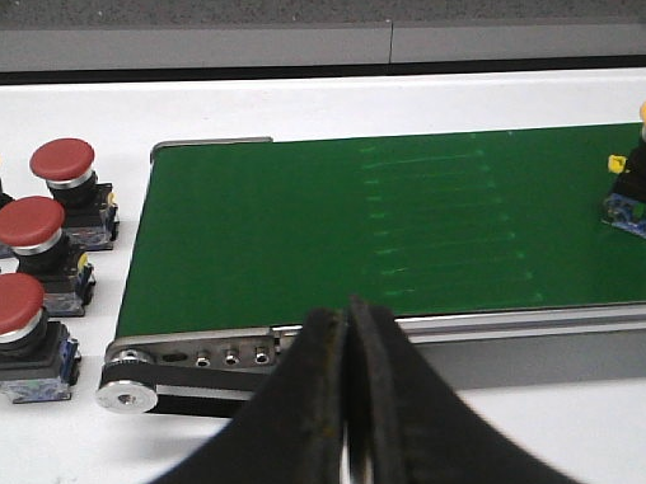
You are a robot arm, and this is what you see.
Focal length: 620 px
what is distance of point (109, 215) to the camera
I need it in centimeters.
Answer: 43.7
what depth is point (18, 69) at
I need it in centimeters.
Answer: 58.6
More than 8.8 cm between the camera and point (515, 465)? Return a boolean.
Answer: False
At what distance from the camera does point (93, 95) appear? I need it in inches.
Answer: 22.6
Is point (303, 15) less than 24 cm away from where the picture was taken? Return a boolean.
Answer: False
